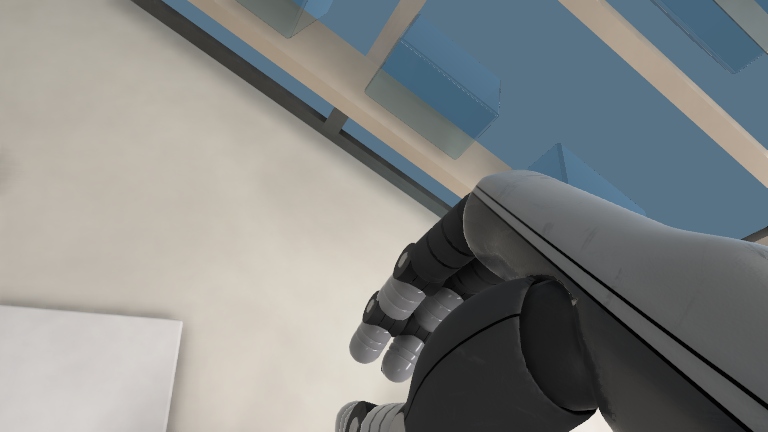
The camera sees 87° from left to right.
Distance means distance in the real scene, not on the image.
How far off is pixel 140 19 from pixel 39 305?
669mm

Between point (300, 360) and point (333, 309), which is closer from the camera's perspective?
point (300, 360)

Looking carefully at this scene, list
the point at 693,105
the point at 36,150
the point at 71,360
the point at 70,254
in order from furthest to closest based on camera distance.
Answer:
the point at 693,105
the point at 36,150
the point at 70,254
the point at 71,360

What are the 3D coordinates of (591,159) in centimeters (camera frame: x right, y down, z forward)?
(57.2, -15.6, 111.1)

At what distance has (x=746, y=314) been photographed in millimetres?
66

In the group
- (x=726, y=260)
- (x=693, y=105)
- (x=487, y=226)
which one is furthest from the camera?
(x=693, y=105)

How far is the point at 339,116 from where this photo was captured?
118.6 cm

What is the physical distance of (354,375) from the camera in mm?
666

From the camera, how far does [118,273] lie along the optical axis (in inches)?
22.07

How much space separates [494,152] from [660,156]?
0.422 m

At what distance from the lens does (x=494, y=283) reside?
212 millimetres

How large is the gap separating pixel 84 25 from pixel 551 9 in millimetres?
976

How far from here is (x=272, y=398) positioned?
0.576 metres

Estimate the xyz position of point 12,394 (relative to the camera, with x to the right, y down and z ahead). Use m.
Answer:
(-0.386, 0.185, 0.419)

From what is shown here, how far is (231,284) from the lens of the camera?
641mm

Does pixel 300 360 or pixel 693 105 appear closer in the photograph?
pixel 300 360

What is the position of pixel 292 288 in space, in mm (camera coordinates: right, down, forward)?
(-158, 125, 697)

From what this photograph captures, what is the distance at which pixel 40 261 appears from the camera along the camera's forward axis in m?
0.519

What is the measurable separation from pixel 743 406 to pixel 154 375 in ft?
1.886

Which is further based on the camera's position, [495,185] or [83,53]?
[83,53]

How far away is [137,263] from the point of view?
0.582 metres

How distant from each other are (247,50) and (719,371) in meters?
1.284

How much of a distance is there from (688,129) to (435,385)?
1.189 m
